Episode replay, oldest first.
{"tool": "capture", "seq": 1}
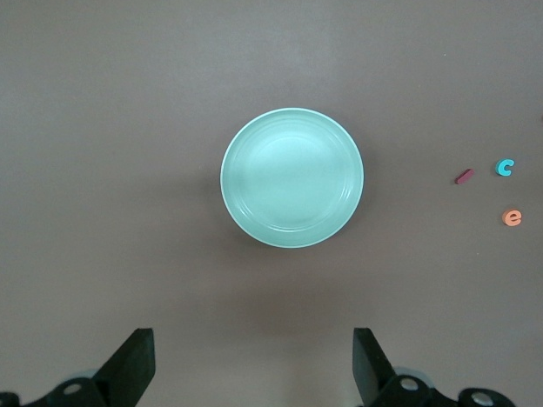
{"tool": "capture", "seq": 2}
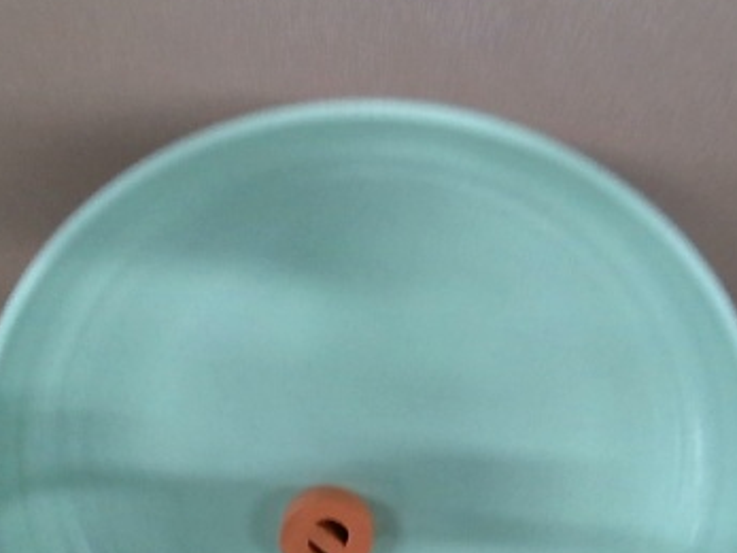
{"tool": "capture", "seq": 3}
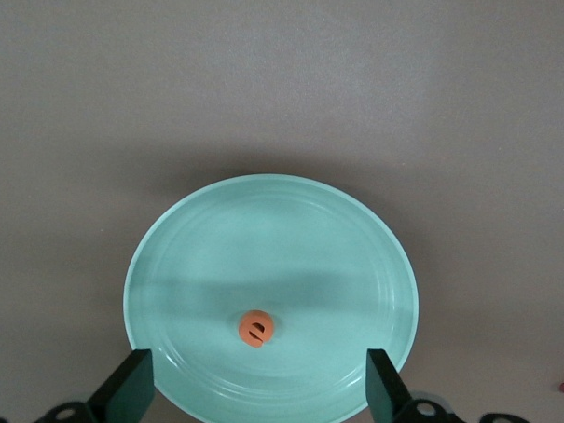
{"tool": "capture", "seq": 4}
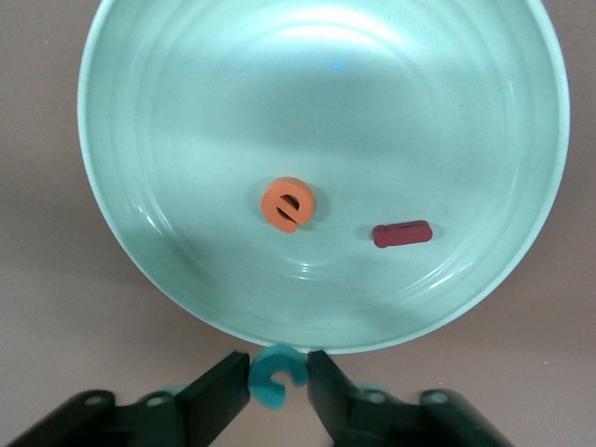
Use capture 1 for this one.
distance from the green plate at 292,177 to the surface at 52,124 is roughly 13.4 inches
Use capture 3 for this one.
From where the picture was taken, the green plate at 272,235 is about 9.8 inches away.
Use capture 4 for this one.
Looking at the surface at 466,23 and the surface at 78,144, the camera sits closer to the surface at 466,23.
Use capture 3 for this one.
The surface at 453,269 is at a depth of 10.2 inches.
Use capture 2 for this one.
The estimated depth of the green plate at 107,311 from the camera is 8.1 inches.
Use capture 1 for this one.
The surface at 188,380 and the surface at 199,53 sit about 20.8 inches from each other.
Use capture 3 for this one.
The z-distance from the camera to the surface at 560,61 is 8.9 inches.
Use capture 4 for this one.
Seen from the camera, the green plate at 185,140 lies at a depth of 6.7 inches.
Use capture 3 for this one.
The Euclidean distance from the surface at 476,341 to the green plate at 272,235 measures 7.1 inches.
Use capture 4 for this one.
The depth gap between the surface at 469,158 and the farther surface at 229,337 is 3.1 inches.
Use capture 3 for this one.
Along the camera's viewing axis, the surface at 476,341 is 10.8 inches out.
